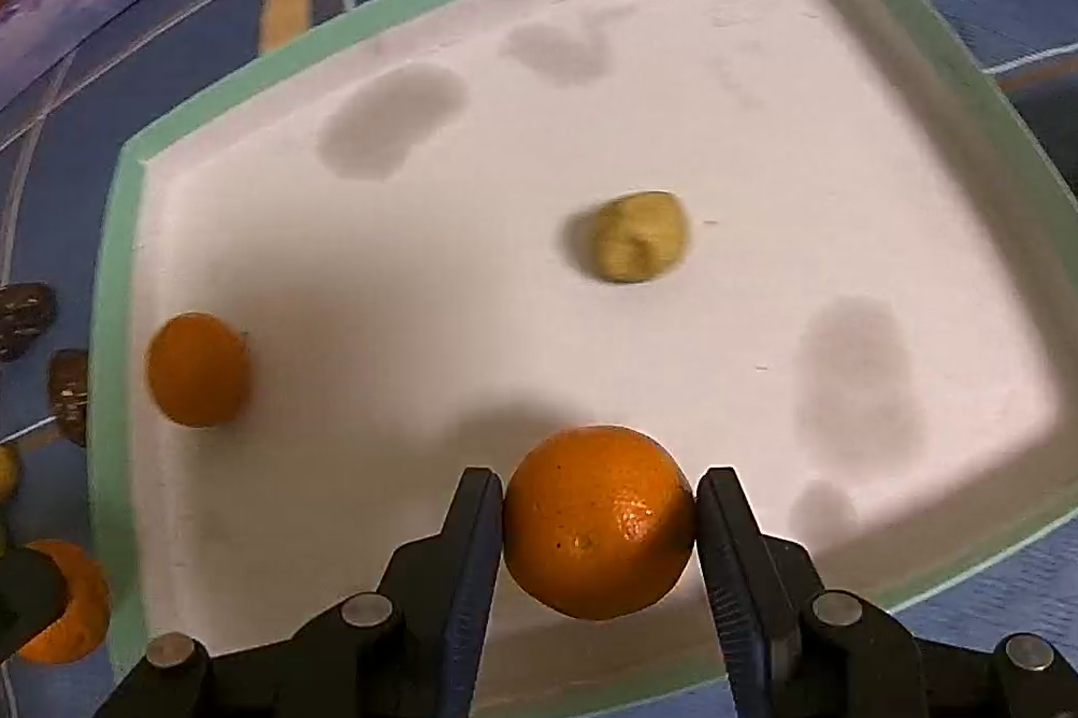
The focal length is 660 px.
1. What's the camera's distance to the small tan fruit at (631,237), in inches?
6.4 in
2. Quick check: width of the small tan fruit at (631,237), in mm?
26 mm
